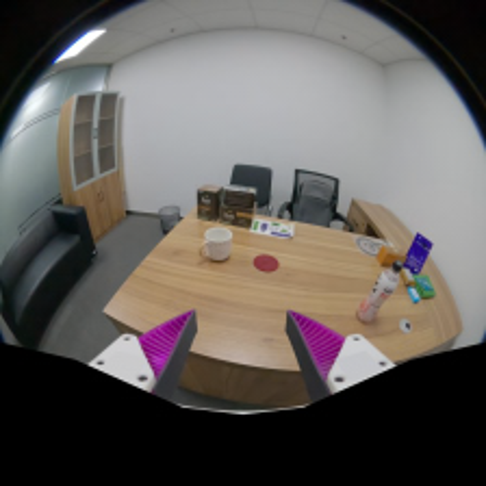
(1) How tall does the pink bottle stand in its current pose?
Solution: Around 7.3 inches.
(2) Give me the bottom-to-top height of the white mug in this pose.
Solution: Around 3.6 inches.
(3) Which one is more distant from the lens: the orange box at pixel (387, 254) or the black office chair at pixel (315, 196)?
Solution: The black office chair.
